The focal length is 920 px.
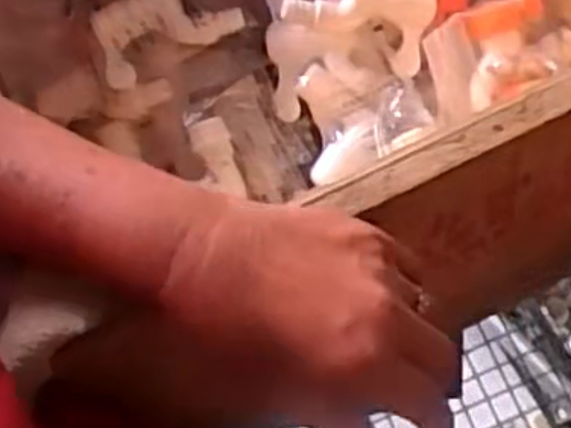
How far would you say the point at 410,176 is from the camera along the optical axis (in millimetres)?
420

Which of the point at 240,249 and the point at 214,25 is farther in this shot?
the point at 214,25

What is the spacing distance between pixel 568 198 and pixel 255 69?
0.751 ft

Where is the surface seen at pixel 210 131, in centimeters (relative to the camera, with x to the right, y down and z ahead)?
(-5.1, -5.6, 62.3)

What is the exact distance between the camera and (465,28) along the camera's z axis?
2.028 ft

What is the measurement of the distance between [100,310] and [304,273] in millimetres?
92

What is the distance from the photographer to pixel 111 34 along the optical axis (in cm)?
63.8

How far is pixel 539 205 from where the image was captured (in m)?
0.557

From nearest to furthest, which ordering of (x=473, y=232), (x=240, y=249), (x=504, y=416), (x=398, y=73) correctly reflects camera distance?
(x=240, y=249) → (x=473, y=232) → (x=398, y=73) → (x=504, y=416)

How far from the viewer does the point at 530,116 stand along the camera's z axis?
426mm

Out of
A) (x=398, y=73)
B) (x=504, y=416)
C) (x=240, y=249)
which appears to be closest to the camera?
(x=240, y=249)

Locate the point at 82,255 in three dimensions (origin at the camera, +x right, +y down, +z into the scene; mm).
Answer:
(-82, 17, 377)

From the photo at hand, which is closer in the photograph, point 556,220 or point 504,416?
point 556,220

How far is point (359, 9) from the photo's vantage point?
59.8cm

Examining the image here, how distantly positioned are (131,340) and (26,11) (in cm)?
32.0

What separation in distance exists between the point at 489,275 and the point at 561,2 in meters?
0.201

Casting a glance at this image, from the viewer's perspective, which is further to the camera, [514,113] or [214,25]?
[214,25]

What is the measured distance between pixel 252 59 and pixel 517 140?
10.17 inches

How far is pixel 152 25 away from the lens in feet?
2.097

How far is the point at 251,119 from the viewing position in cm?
63.3

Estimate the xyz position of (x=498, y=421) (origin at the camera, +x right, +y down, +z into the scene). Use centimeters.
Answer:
(21.8, 21.1, 95.5)

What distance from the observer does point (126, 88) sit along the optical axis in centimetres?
63.8

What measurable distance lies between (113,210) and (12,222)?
1.77 inches
